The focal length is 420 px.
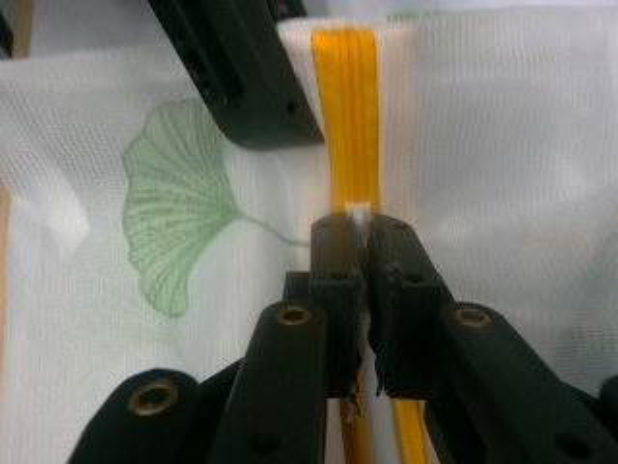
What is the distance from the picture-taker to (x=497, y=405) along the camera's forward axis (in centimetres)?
4.9

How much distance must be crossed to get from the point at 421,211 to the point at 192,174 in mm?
62

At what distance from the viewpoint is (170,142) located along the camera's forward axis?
118 mm

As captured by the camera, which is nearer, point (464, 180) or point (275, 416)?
point (275, 416)

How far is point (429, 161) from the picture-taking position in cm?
10.6

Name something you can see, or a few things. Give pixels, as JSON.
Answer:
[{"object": "orange zipper tape", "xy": [346, 107]}]

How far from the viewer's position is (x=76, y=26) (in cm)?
13.9

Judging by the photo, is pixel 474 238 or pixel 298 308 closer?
pixel 298 308

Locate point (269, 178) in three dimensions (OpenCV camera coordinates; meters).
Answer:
(-0.010, -0.013, 0.103)

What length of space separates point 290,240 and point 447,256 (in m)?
0.04

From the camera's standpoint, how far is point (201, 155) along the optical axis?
0.388ft

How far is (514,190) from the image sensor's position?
0.11 metres

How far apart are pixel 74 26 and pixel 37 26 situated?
12mm

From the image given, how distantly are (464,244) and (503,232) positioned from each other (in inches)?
0.40

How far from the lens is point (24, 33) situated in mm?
139

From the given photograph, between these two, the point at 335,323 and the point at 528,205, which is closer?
the point at 335,323

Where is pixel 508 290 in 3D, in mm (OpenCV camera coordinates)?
(53, 16, 109)

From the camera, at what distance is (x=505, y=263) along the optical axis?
10.9 centimetres
